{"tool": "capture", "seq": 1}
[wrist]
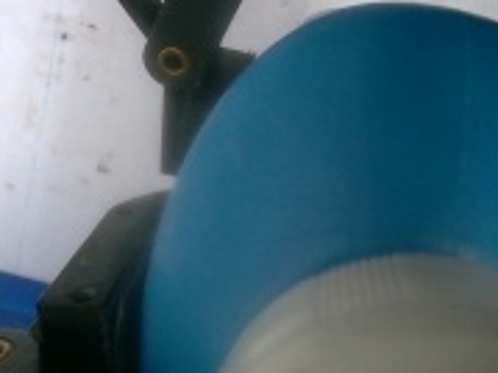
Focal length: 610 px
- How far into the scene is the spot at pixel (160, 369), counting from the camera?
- I'd estimate 8.4 centimetres.
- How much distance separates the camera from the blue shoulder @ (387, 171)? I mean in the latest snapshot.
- I'd estimate 6.9 centimetres.
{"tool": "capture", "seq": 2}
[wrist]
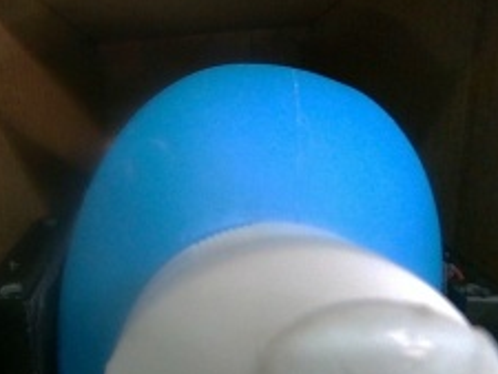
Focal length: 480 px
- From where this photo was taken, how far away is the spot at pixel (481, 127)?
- Estimated at 9.6 centimetres.
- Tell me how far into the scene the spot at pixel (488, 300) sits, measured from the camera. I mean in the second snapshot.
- About 8.1 centimetres.
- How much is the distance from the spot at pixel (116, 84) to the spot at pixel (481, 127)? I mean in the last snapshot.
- They're about 16.9 centimetres apart.
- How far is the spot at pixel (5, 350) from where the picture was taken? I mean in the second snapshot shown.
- Roughly 7.1 centimetres.
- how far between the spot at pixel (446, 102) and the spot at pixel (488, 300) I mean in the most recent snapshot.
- Roughly 3.9 centimetres.
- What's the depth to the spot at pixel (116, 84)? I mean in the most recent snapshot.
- It's roughly 22.3 centimetres from the lens.
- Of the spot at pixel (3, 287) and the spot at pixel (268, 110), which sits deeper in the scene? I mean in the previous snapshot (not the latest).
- The spot at pixel (3, 287).
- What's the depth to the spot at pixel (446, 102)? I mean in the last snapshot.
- 10.1 centimetres or so.
